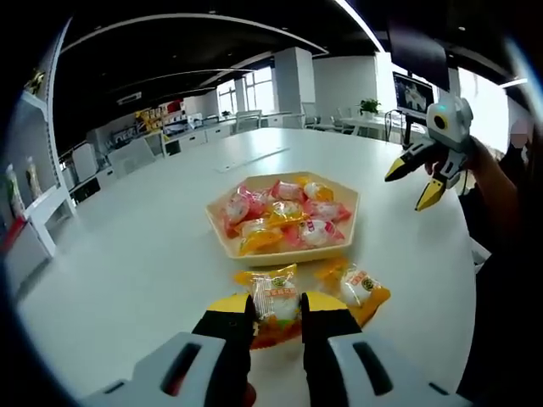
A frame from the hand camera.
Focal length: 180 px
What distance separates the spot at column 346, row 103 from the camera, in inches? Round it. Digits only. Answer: 146
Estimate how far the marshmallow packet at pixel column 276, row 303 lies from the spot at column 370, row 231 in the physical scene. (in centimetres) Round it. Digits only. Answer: 18
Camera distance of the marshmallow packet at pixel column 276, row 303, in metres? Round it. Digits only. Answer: 0.10
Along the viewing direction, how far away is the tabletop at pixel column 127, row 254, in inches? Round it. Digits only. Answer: 8
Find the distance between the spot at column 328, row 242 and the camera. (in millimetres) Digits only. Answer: 179
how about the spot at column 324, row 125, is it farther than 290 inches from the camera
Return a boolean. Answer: false
